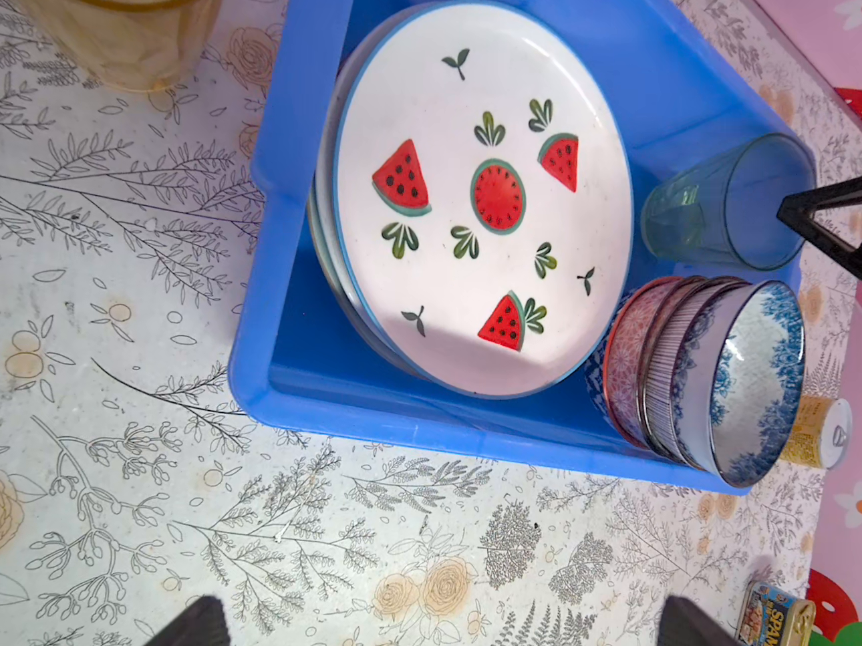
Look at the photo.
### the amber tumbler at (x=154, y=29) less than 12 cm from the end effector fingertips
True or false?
False.

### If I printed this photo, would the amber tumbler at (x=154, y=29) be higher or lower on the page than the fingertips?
Higher.

